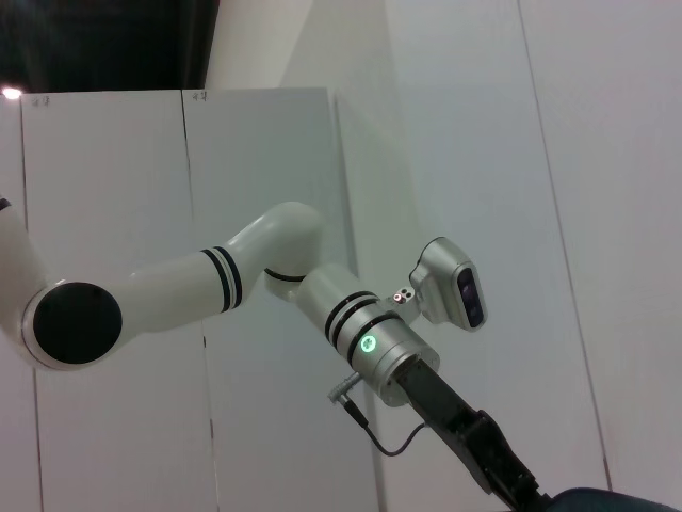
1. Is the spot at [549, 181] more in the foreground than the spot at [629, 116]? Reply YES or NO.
NO
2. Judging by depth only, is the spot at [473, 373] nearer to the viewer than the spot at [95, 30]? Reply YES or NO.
YES
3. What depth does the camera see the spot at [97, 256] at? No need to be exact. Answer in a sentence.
From the lens, the spot at [97, 256] is about 1363 millimeters away.
